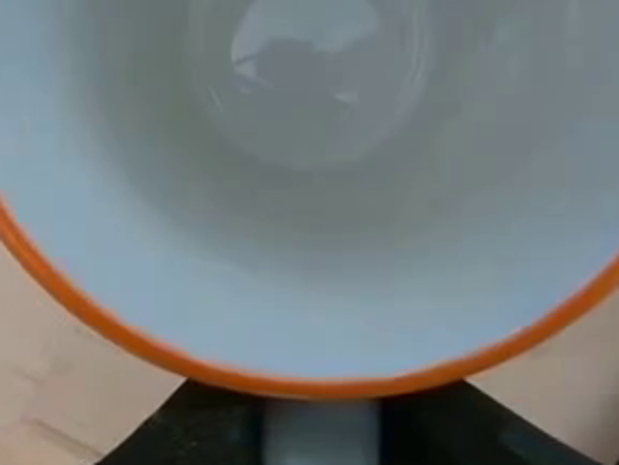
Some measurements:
[request] 6 inches — is point (414, 395) closer than that to the camera? Return JSON.
[reply] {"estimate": true}
[request] Calculate the distance from point (116, 406) to point (275, 354). Use inches. Return JSON.
[reply] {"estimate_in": 5.2}
[request] dist point (121, 48) to point (285, 463)? Use inches. Return JSON.
[reply] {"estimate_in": 2.5}
[request] what is distance of point (121, 48) to the camera
Use inches. Return JSON.
[reply] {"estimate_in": 4.0}
[request] What depth would a depth sensor at the camera report for point (285, 463)? Use inches. Return JSON.
[reply] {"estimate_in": 3.5}
[request] Would you say point (116, 406) sits under 20 inches away from the camera? Return JSON.
[reply] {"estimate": true}
